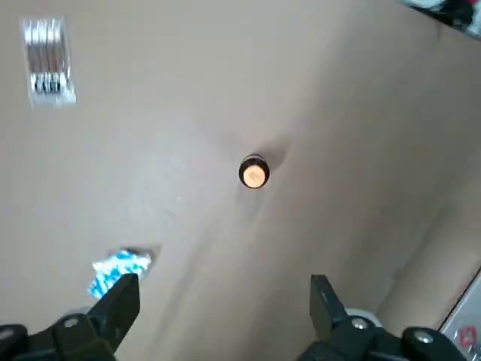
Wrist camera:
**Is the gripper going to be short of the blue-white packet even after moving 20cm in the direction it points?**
yes

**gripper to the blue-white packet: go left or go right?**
Left!

